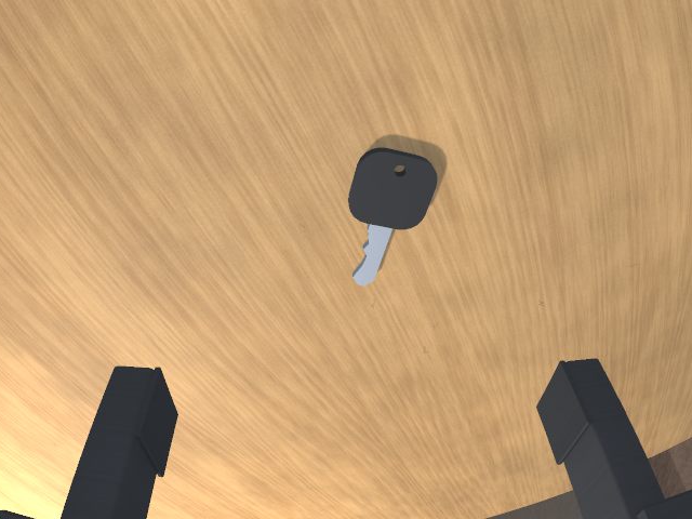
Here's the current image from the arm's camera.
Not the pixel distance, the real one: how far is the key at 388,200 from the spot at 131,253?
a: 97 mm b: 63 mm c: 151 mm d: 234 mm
a
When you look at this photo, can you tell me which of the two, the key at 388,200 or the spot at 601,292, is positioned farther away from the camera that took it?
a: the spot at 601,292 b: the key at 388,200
a
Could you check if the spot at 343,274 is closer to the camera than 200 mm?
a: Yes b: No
a
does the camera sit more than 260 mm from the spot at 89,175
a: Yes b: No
b
